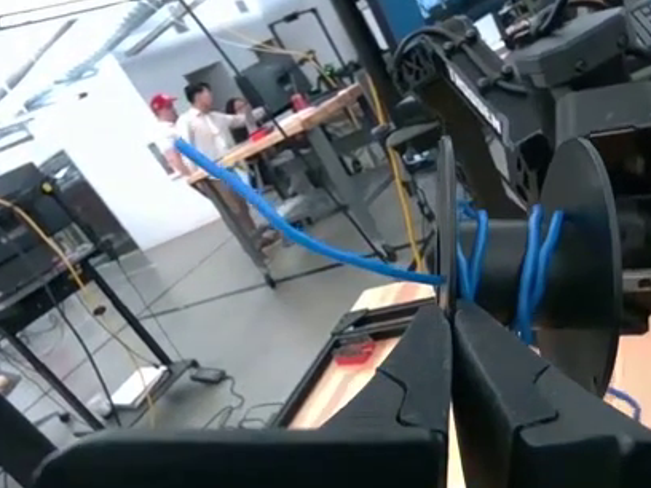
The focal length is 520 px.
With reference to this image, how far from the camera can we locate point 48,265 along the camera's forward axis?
8.499ft

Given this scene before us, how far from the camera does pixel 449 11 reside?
3.597 feet

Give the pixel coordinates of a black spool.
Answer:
(557, 260)

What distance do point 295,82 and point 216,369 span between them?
6.477 feet

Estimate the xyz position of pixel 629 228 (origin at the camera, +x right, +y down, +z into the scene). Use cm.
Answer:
(15.2, -0.8, 23.8)

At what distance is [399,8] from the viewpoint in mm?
944

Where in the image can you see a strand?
(286, 227)

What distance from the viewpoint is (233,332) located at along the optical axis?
348.0cm

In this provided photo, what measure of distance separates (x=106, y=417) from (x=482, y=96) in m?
3.08

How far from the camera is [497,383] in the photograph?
0.221ft

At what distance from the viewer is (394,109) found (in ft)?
3.64

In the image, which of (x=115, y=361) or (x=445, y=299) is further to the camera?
(x=115, y=361)

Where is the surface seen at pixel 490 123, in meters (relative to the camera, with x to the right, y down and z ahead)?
(0.143, -0.104, 0.430)

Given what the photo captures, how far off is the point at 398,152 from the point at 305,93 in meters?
2.62

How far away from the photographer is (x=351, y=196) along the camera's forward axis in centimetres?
321.7

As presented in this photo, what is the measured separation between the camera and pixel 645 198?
23.5cm

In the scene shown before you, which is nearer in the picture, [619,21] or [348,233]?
[619,21]

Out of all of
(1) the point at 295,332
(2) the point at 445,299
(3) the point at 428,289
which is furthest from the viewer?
(1) the point at 295,332

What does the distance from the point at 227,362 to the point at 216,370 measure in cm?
13.7
